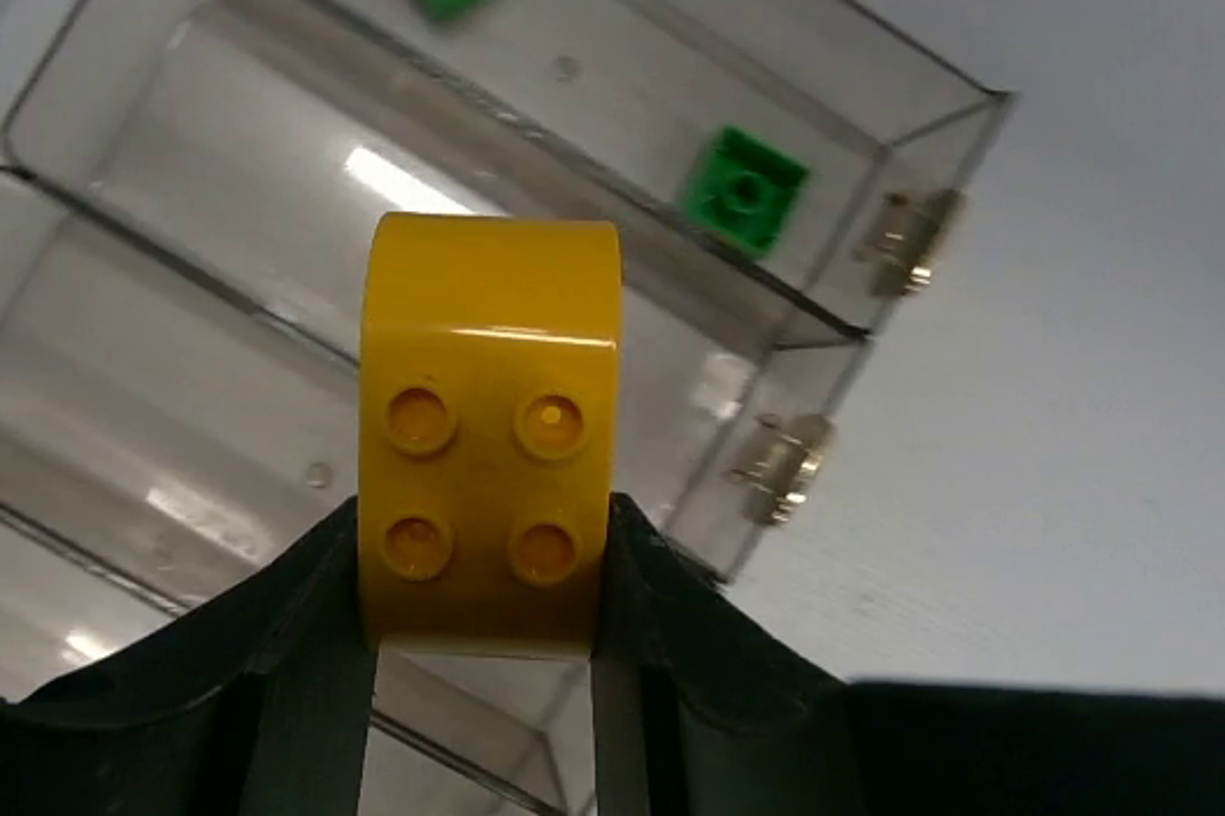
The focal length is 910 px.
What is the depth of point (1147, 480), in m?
0.336
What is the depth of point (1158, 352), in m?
0.336
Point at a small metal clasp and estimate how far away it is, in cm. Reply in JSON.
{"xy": [782, 461], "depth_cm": 29.7}
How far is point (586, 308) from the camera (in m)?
0.117
